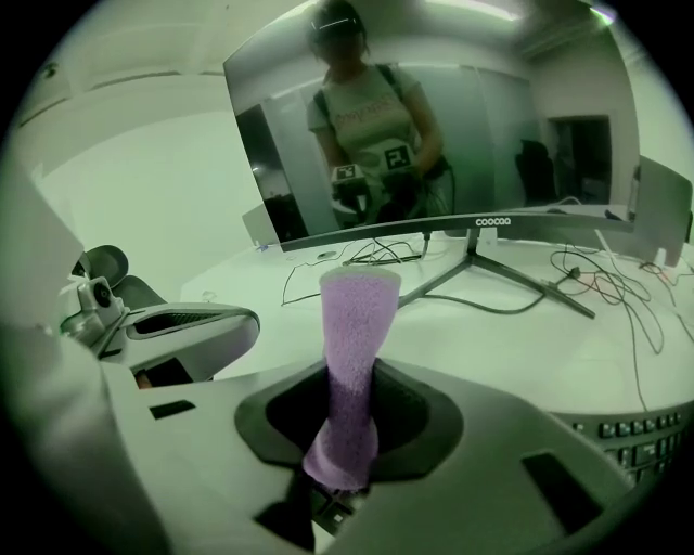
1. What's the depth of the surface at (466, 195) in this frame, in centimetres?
Approximately 14.5 centimetres.
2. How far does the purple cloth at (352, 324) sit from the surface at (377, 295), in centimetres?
Approximately 2.4 centimetres.
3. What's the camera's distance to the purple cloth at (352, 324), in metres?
Approximately 0.092 metres.
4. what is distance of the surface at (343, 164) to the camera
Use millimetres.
Approximately 168 millimetres.
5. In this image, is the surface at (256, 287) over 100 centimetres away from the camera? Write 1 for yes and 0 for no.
0
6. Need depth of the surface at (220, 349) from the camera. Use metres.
Approximately 0.076 metres.
